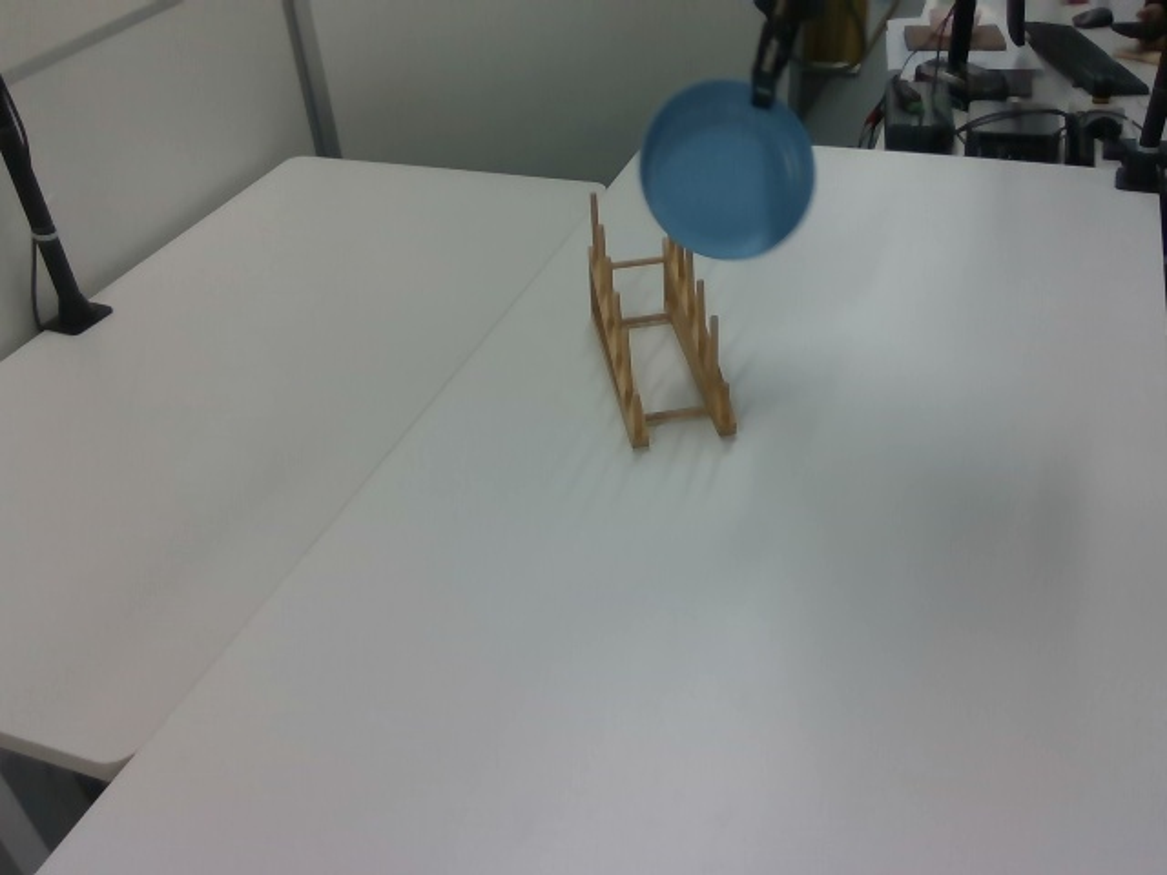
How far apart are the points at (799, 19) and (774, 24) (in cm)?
2.5
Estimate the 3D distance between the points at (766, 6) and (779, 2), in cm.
1.5
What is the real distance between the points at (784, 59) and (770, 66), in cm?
4.5
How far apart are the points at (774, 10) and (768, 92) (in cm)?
11.5
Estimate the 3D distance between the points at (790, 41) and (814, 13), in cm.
4.3
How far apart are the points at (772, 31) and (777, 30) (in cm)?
0.6
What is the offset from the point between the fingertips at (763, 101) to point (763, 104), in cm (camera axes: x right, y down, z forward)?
-0.3, 0.9, -1.6
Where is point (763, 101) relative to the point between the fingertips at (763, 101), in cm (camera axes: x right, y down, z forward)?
-0.3, 0.5, -1.8
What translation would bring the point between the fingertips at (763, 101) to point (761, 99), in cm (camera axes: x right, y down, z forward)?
-0.5, 0.4, -1.9
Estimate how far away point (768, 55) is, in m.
1.10
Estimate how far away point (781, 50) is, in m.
1.11
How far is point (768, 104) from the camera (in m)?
1.20
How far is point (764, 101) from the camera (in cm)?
119.2
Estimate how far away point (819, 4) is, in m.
1.07
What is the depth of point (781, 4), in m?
1.07
